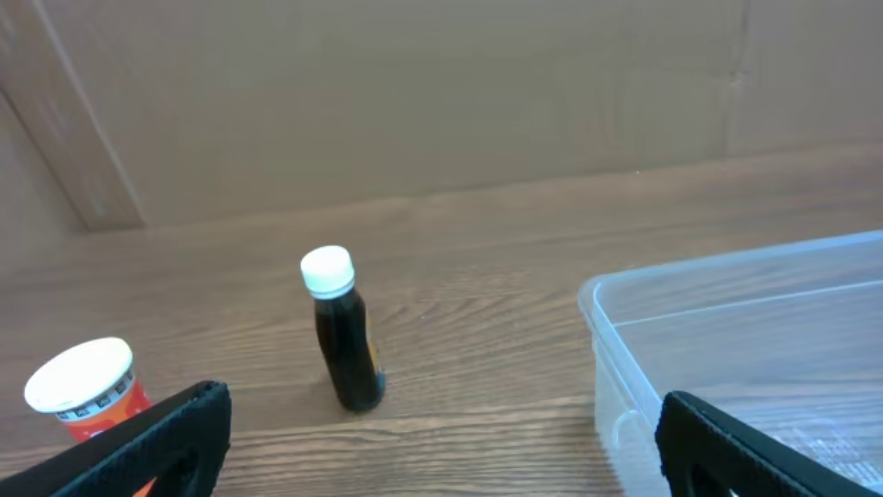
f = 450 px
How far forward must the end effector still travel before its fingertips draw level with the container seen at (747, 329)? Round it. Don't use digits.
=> Sixteen centimetres.
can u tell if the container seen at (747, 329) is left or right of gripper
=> Right.
